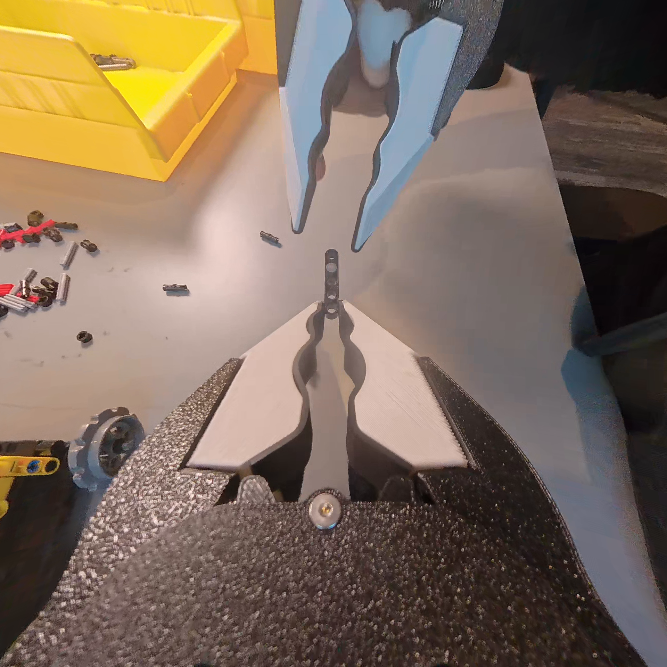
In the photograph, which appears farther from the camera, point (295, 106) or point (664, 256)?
point (664, 256)

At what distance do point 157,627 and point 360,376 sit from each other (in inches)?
3.03

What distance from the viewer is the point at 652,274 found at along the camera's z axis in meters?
0.185

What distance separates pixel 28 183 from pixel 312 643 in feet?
1.293

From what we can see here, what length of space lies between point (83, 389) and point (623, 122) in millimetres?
2601

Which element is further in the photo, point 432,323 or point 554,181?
point 554,181

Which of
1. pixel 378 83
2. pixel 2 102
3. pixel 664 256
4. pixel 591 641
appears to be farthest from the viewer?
pixel 2 102

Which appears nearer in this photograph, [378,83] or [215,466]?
[215,466]

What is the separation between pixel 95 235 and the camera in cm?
23.2

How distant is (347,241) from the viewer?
0.779 feet

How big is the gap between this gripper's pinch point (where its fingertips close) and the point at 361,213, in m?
0.052

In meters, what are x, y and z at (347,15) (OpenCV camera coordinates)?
(0.006, -0.138, 0.121)

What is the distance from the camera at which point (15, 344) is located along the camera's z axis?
190 mm

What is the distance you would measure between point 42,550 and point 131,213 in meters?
0.238

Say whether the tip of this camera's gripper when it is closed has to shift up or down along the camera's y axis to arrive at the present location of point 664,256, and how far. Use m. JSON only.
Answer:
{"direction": "up", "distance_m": 0.037}

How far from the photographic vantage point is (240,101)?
0.322m

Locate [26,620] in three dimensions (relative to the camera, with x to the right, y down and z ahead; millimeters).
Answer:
(-127, 119, 116)

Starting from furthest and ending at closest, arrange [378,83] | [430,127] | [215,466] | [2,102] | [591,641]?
[2,102], [378,83], [430,127], [215,466], [591,641]

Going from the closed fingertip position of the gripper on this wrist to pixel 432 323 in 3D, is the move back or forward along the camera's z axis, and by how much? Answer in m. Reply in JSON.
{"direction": "forward", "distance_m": 0.053}

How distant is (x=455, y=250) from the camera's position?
0.773ft

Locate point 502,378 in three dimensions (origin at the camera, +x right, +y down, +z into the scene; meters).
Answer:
(0.114, 0.030, 0.189)

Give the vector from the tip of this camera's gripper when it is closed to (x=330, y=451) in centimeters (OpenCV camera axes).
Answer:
(-0.2, 8.4, 1.4)

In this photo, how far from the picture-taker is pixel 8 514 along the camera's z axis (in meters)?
0.124

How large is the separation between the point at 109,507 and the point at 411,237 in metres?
0.246

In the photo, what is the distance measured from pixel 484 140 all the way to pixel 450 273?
0.189 metres

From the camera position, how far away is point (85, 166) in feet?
0.863

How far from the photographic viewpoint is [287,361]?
3.72 inches
